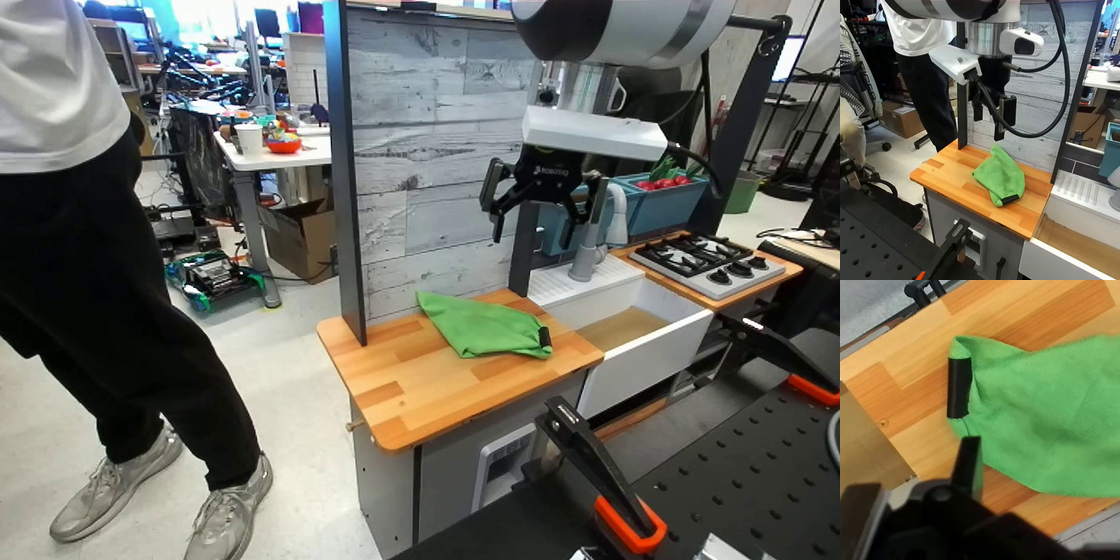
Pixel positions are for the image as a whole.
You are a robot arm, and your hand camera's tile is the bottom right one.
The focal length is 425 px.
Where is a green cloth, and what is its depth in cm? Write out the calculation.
Location: (1067, 420)
Edge pixels: (1078, 340), (1080, 497)
Size in pixels = √((1080 - 1078)² + (497 - 340)²) = 157 px
Actual size ≈ 12.6 cm
Distance = focal length × actual size / size in pixels = 425 × 12.6 / 157 = 34.1 cm
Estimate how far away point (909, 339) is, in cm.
34.3
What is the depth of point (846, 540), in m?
0.095
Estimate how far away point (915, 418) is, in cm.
36.9
